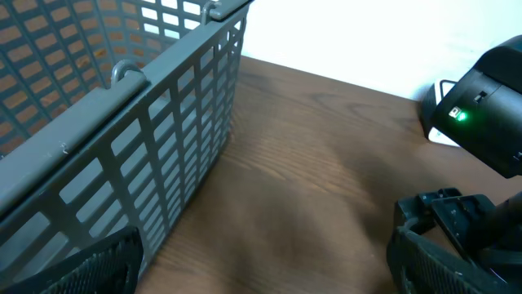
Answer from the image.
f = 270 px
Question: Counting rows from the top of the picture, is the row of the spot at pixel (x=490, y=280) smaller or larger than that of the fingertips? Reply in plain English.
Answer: The row number is larger for the spot at pixel (x=490, y=280).

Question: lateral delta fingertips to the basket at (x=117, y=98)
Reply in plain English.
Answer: The TCP must translate sideways to align with the basket at (x=117, y=98), by 6.8 cm left.

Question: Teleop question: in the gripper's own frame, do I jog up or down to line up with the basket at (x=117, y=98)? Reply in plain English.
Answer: For pointing at the basket at (x=117, y=98), the required vertical shift in the gripper frame is up.

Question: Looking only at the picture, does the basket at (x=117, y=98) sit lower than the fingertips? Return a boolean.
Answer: False.

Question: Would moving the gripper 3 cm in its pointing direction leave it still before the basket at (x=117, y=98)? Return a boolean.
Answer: true

